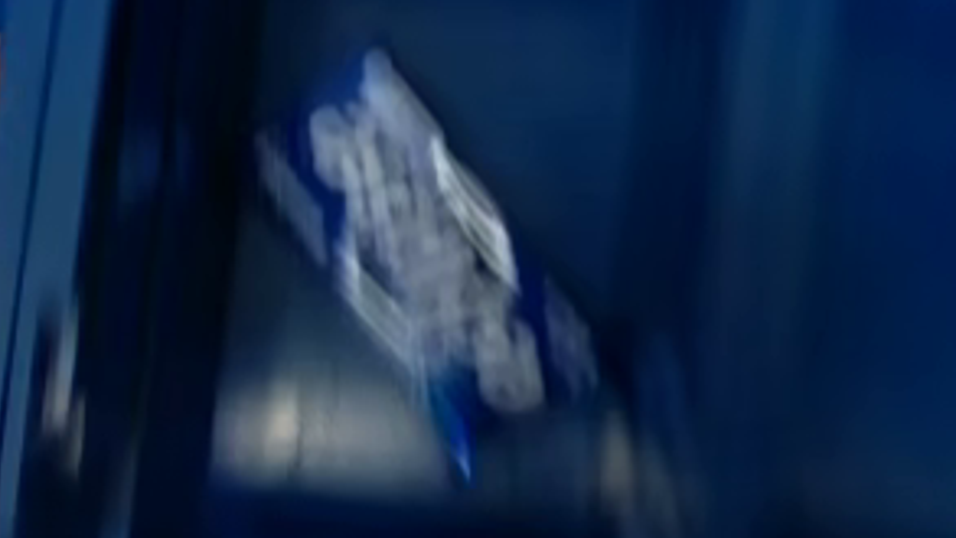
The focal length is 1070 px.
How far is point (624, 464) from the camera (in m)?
0.213
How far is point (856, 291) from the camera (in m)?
0.228
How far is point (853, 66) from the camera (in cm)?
22.9
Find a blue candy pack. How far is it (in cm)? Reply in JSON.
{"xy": [376, 194], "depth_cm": 21.6}
